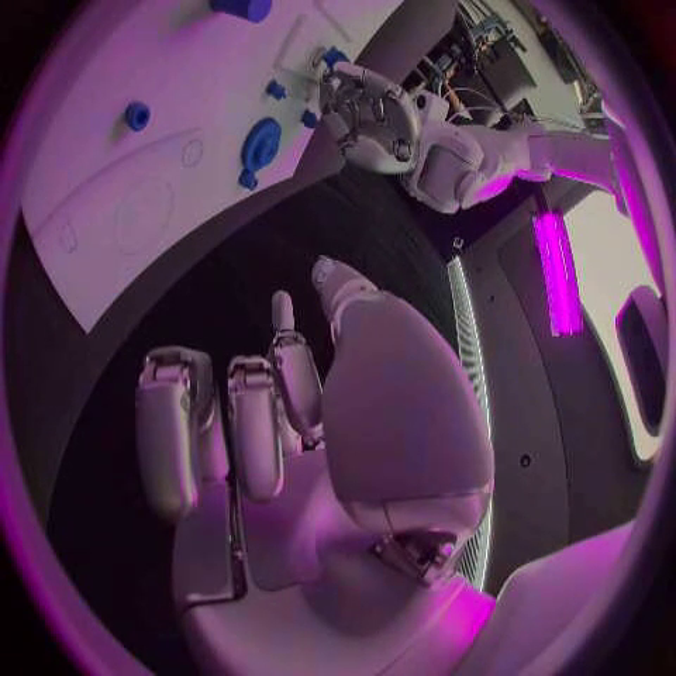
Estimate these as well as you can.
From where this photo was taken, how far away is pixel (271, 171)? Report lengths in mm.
It's 266 mm away.
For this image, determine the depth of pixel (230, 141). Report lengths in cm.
Looks like 14.6 cm.
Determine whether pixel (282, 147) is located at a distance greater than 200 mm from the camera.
yep
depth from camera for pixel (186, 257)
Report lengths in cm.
It's roughly 22.8 cm from the lens.
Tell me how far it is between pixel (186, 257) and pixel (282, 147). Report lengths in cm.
Close to 20.4 cm.
